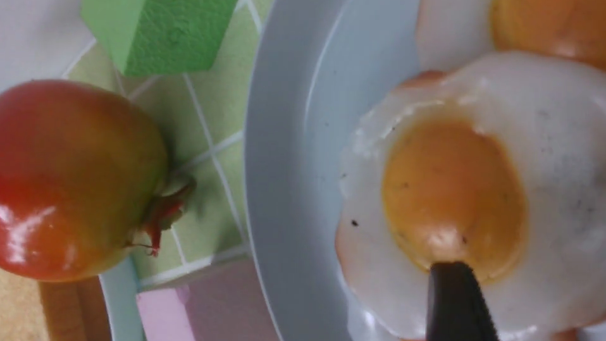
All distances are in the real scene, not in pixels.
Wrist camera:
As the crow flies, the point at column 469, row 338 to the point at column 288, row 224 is 11.2 cm.
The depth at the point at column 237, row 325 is 21.7 cm.
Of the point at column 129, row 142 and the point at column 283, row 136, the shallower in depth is the point at column 283, row 136.
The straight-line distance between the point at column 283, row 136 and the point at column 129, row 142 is 6.8 cm.
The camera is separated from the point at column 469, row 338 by 8.7 cm.
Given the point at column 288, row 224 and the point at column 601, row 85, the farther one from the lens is the point at column 288, row 224.
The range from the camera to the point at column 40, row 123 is 20.8 cm.
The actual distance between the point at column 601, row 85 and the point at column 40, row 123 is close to 17.9 cm.
